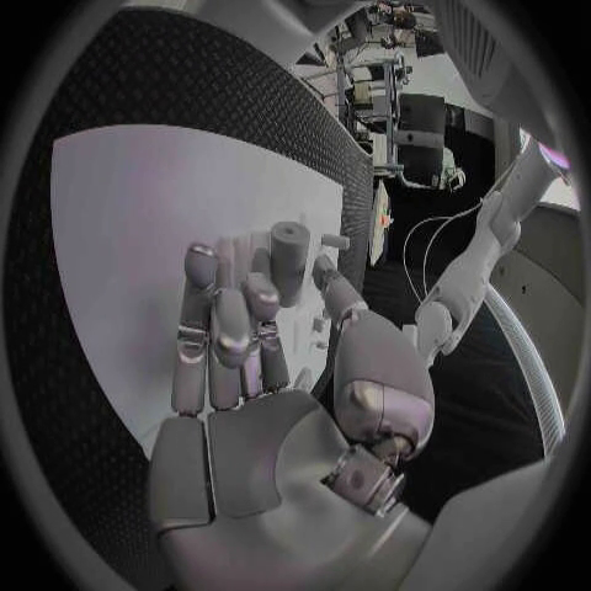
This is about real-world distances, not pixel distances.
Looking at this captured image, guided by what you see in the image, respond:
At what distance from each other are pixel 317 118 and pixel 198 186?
208mm

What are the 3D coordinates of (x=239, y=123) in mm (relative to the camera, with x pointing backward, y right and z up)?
(-108, -44, 117)

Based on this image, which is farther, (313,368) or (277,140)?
(313,368)

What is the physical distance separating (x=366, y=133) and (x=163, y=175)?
145.2cm

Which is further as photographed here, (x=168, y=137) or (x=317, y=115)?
(x=317, y=115)

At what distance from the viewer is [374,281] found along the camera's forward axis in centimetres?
173.9

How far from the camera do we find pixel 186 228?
9.7 cm

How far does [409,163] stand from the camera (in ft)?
2.692

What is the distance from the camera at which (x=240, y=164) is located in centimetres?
11.9

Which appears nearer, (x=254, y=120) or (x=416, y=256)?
(x=254, y=120)

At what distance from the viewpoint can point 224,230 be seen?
123mm

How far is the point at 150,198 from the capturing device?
0.072 m

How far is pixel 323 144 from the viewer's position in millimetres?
221

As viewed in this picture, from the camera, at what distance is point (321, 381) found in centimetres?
48.0

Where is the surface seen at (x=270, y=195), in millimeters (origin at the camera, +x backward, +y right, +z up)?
(-153, -21, 80)

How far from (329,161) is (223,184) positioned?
8.48 inches

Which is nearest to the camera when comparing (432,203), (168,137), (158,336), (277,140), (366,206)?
(168,137)

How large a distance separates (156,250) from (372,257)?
1525 mm

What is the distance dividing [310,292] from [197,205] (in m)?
0.194

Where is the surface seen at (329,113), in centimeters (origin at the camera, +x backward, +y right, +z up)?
(-21.5, 6.6, 25.0)

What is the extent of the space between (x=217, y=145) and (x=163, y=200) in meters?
0.053

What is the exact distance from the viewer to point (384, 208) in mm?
1358

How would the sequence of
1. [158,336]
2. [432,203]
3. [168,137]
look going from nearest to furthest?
[168,137]
[158,336]
[432,203]
